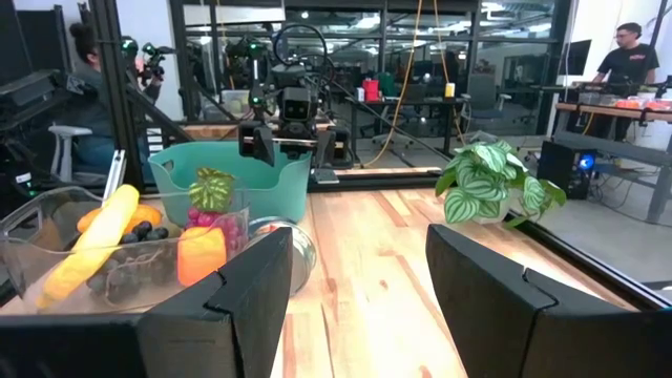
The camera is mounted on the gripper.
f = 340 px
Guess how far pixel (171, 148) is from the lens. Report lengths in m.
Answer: Approx. 0.657 meters
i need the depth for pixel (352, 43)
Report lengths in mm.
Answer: Approx. 4340 millimeters
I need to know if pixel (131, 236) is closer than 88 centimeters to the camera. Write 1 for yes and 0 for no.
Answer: 1
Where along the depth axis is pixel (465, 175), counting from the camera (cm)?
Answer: Approx. 58.2 centimeters
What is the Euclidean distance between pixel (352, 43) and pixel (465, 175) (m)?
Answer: Approx. 4.169 meters
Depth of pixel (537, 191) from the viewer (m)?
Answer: Approx. 0.559 meters
